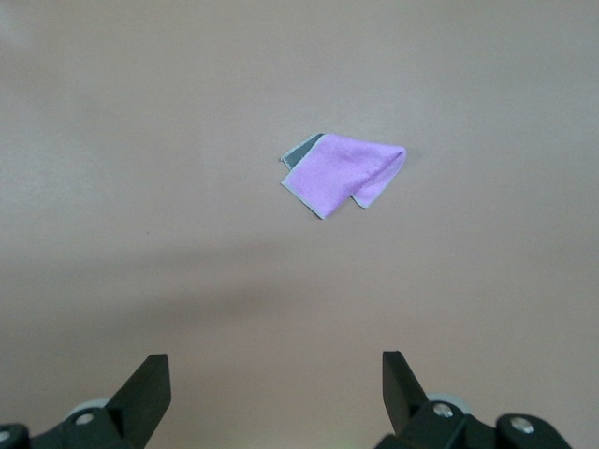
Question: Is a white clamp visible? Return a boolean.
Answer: false

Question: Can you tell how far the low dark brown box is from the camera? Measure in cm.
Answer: I don't see any low dark brown box in this image.

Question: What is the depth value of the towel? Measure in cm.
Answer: 63.0 centimetres.

